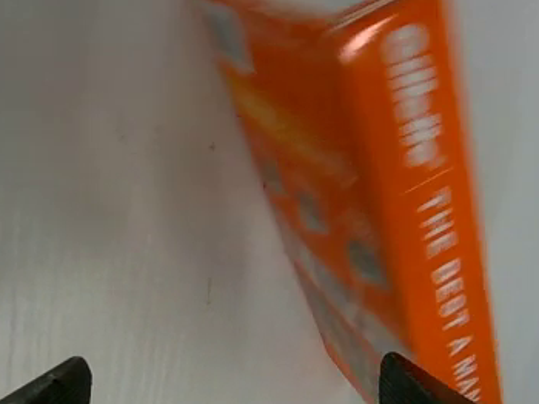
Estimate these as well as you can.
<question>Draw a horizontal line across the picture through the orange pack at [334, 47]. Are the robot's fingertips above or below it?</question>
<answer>below</answer>
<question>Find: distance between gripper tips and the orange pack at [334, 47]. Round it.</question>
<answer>approx. 3 inches</answer>
